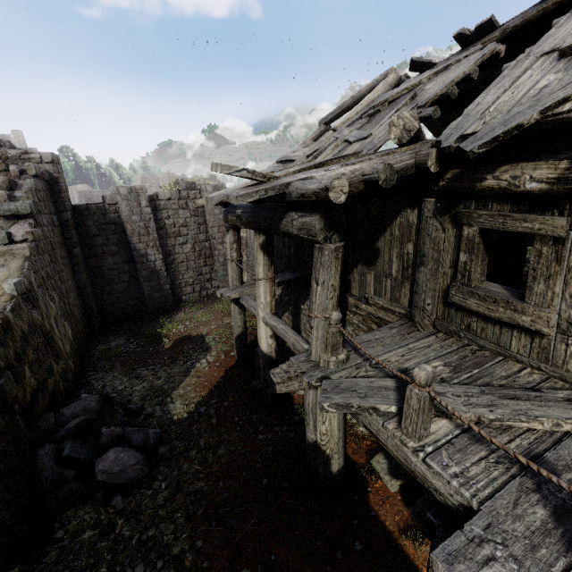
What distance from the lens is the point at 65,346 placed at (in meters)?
8.99

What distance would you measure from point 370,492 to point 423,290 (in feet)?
11.7

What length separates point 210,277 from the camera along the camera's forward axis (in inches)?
679

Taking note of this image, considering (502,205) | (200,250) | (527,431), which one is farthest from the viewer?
(200,250)

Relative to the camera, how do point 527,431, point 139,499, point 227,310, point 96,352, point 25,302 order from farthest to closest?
1. point 227,310
2. point 96,352
3. point 25,302
4. point 139,499
5. point 527,431

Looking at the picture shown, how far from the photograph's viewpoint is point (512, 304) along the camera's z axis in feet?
12.9

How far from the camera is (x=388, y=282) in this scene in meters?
5.90

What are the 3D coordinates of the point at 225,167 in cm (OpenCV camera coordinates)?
(-87, -170, 411)

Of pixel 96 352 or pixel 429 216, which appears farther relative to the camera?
pixel 96 352

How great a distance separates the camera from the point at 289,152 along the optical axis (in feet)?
39.9

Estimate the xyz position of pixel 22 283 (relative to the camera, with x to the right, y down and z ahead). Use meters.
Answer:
(-6.75, -0.06, 7.34)

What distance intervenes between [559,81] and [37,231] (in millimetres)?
12402

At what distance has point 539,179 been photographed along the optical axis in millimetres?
3418

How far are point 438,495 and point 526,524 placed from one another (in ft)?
2.10

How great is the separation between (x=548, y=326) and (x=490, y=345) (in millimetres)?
822

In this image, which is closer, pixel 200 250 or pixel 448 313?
pixel 448 313

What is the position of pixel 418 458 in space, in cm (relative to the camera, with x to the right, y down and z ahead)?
(131, 170, 281)

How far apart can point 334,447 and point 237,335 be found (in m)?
4.94

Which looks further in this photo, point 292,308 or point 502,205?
point 292,308

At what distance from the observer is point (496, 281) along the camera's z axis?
6.30 metres

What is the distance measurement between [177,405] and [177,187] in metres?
27.2

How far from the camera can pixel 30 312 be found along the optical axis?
734cm

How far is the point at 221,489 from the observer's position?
207 inches
